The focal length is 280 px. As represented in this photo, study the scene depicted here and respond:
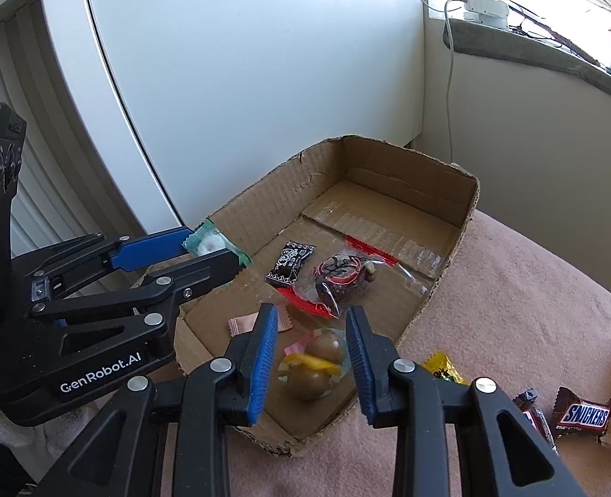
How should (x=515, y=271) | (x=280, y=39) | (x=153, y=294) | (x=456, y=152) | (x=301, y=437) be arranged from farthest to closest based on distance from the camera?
(x=456, y=152) > (x=280, y=39) > (x=515, y=271) > (x=301, y=437) > (x=153, y=294)

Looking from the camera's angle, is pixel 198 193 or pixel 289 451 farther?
pixel 198 193

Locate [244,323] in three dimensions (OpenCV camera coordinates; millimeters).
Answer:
(-48, 59, 210)

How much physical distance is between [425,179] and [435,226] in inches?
1.88

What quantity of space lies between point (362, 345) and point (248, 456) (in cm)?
13.7

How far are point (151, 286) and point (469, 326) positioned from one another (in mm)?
218

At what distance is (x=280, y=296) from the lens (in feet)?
0.74

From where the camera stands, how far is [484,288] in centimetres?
20.6

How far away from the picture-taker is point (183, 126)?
24.5cm

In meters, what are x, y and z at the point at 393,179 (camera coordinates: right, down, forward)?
(0.095, -0.074, 0.284)

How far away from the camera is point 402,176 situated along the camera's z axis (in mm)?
273

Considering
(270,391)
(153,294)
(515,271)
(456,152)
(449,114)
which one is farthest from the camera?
(456,152)

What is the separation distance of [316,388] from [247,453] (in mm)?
72

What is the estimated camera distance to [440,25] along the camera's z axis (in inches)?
16.09

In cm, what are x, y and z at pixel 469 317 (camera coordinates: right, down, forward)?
(13.2, 5.7, 19.2)

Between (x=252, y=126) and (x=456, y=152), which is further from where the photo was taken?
(x=456, y=152)

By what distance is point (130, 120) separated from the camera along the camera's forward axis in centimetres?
20.0

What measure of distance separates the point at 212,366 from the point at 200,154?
0.850 ft

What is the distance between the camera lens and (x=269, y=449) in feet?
0.34

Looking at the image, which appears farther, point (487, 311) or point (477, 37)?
point (477, 37)

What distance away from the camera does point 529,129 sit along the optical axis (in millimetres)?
407

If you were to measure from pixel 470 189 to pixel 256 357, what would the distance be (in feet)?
0.75

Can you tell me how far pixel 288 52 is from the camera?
282 millimetres
